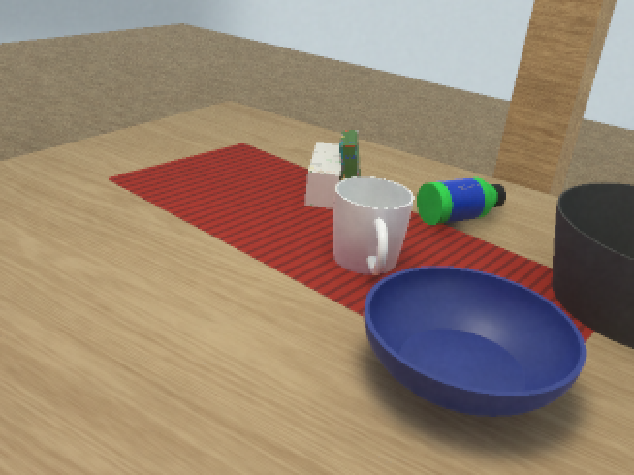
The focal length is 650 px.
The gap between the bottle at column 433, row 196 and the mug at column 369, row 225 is 9 cm.
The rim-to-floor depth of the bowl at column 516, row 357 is 5 cm.
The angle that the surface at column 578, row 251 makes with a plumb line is 10°.
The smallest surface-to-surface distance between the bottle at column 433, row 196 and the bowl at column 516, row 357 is 18 cm.
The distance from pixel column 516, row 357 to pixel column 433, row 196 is 27 cm.
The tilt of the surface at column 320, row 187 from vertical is 0°.
